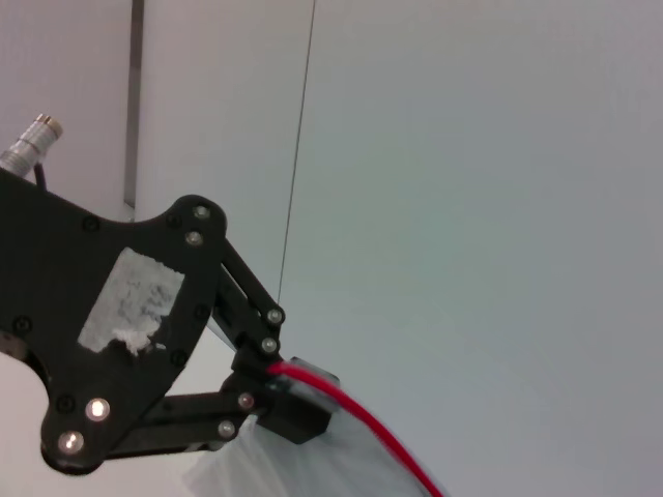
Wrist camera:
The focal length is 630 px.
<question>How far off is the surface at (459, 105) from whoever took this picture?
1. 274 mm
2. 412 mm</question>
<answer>2</answer>
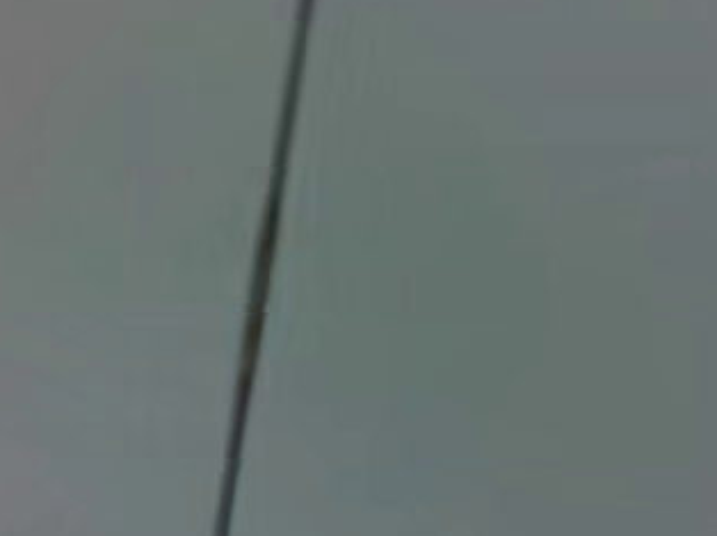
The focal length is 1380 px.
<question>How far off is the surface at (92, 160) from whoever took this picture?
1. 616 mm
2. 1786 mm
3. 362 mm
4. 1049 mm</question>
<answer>3</answer>
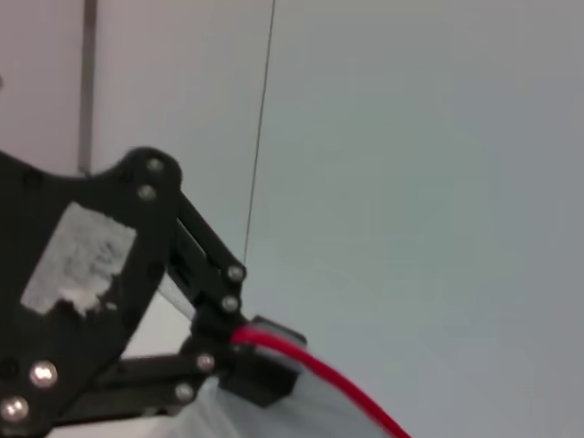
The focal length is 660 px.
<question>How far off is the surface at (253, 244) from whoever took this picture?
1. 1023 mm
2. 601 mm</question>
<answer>2</answer>
